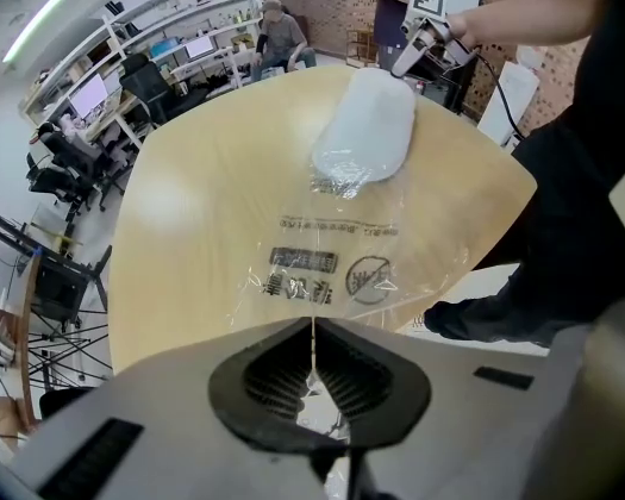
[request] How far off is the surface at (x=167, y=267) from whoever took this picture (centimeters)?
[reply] 15.6 centimetres
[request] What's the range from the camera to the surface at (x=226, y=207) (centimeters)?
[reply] 18.0 centimetres
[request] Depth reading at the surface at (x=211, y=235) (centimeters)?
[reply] 16.6 centimetres
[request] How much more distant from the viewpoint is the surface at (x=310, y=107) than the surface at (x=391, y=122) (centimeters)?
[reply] 5.2 centimetres
